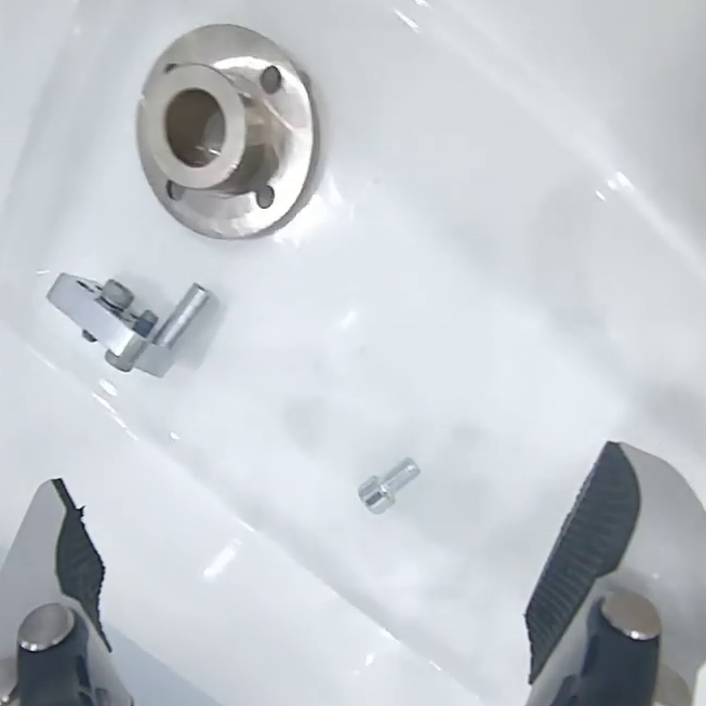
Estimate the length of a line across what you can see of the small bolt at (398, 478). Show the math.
True span: about 2.5 cm
Edges: (365, 504), (417, 465)
Apparent span = sqrt((417 - 365)^2 + (504 - 465)^2) = 65 px
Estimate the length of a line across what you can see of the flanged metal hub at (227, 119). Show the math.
True span: about 6.2 cm
Edges: (227, 25), (227, 237)
Apparent span = 237 - 25 = 212 px
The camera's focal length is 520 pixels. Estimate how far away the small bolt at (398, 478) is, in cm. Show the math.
Distance = focal length * true span / apparent span = 520 * 2.5 / 65 = 20.0 cm
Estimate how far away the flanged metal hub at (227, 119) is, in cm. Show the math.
Distance = focal length * true span / apparent span = 520 * 6.2 / 212 = 15.2 cm
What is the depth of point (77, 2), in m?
0.154
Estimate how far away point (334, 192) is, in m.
0.161
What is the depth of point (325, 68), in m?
0.148
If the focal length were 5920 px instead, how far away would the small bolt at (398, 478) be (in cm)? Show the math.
Distance = focal length * true span / apparent span = 5920 * 2.5 / 65 = 227.7 cm
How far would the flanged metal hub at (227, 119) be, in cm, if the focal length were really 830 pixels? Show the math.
Distance = focal length * true span / apparent span = 830 * 6.2 / 212 = 24.3 cm
